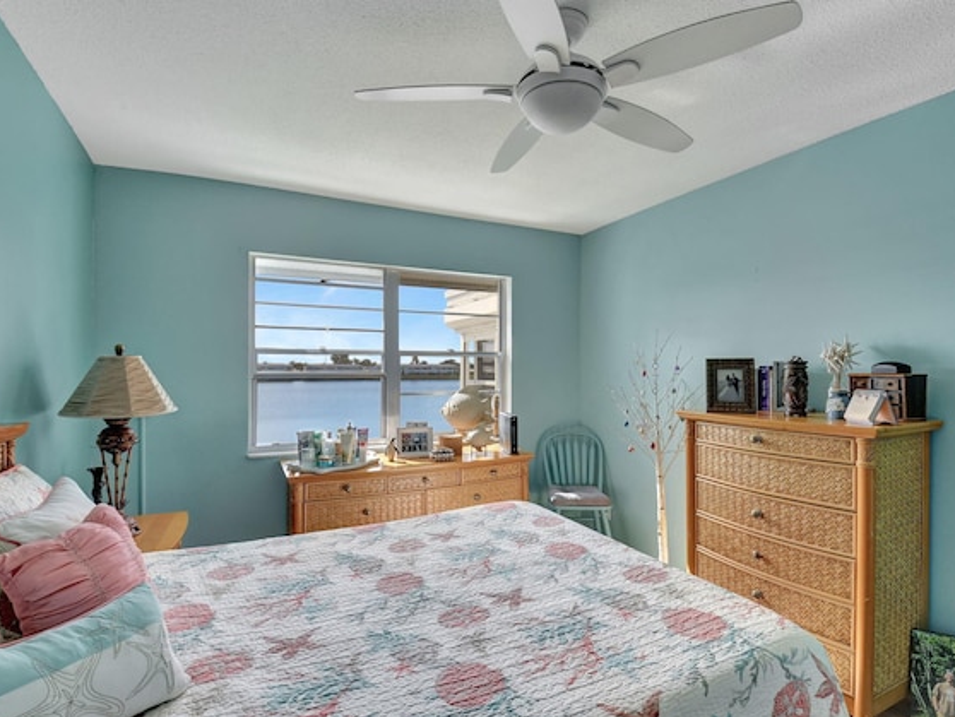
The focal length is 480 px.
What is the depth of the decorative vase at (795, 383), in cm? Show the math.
Edge pixels: (796, 356), (796, 417)
True size ~ 29.2 cm
Size in the image = 417 - 356 = 61 px
Depth = focal length * true size / size in the image = 480 * 29.2 / 61 = 229.8 cm
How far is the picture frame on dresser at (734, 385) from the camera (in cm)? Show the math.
Edge pixels: (731, 358), (731, 412)
True size ~ 28.4 cm
Size in the image = 412 - 358 = 54 px
Depth = focal length * true size / size in the image = 480 * 28.4 / 54 = 252.4 cm
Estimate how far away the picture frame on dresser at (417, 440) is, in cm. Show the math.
Edge pixels: (395, 440), (433, 440)
True size ~ 26.5 cm
Size in the image = 433 - 395 = 38 px
Depth = focal length * true size / size in the image = 480 * 26.5 / 38 = 334.7 cm
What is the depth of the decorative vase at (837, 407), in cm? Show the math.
Edge pixels: (839, 388), (834, 421)
True size ~ 14.7 cm
Size in the image = sqrt((839 - 834)**2 + (421 - 388)**2) = 33 px
Depth = focal length * true size / size in the image = 480 * 14.7 / 33 = 213.8 cm
